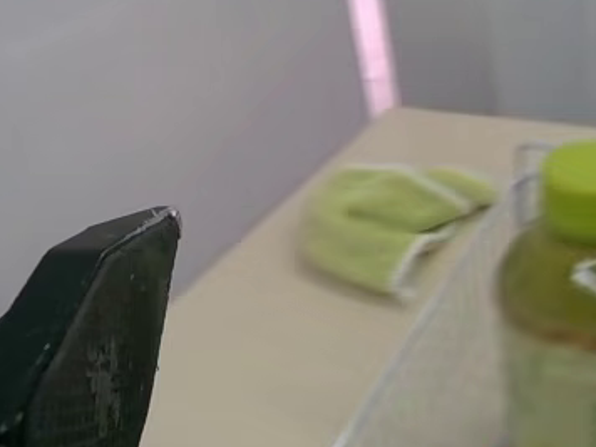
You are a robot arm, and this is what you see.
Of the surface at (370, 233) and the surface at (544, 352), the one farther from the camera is the surface at (370, 233).
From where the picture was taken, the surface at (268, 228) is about 30.3 inches away.
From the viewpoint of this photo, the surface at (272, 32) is 33.4 inches away.
